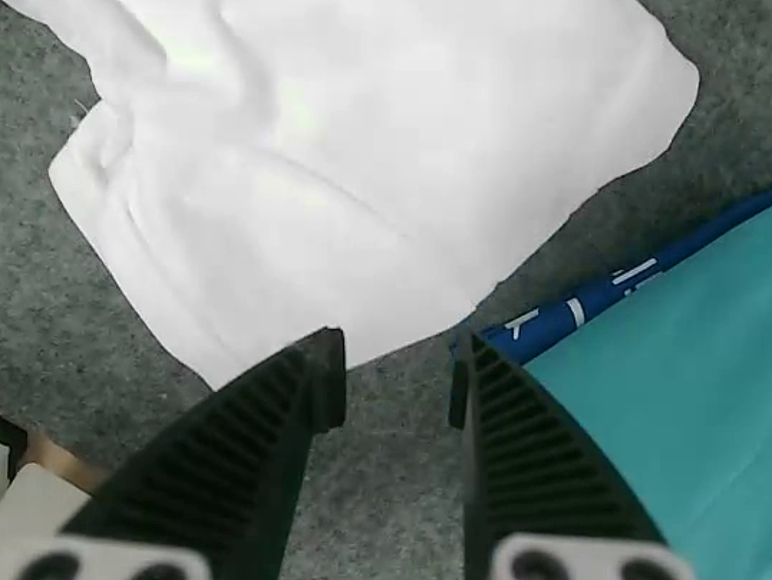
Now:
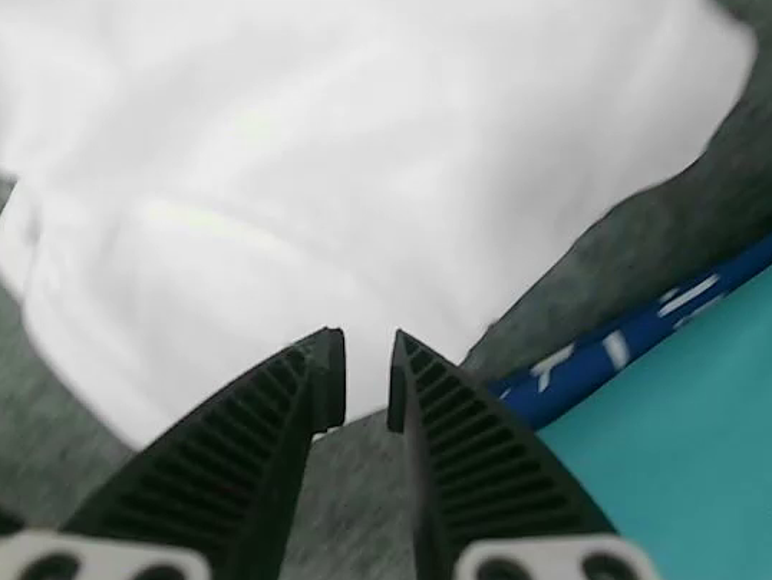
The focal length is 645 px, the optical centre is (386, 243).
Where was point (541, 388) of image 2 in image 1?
[514, 337]
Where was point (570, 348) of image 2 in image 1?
[537, 309]
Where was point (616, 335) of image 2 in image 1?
[574, 300]
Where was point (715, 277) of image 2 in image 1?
[653, 260]
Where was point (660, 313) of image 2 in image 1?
[613, 282]
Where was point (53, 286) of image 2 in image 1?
[105, 209]
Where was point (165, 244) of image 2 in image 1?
[212, 183]
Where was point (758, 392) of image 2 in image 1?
[682, 350]
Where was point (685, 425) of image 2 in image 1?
[625, 373]
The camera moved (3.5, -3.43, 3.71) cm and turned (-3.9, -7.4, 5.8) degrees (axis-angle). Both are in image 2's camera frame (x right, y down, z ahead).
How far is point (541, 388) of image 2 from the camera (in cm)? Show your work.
In image 1: (514, 337)
Lens distortion: small
Without the rotation = (514, 337) rotated by (3.9, 7.4, -5.8) degrees = (609, 277)
Parallax in y = 277 - 388 = -111 px
Pixels from centre = 277 - 243 = 34 px
Depth = (focal length * move down - pixels from centre * move ahead) / parallax = (645 * (-3.43) - 34 * 3.71) / (-111) = (-2212.35 - 126.14) / (-111) = -2338.49 / (-111) = 21.1 cm
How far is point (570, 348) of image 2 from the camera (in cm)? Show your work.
In image 1: (537, 309)
Lens distortion: small
Without the rotation = (537, 309) rotated by (3.9, 7.4, -5.8) degrees = (631, 246)
Parallax in y = 246 - 348 = -102 px
Pixels from centre = 246 - 243 = 3 px
Depth = (focal length * move down - pixels from centre * move ahead) / parallax = (645 * (-3.43) - 3 * 3.71) / (-102) = (-2212.35 - 11.13) / (-102) = -2223.48 / (-102) = 21.8 cm
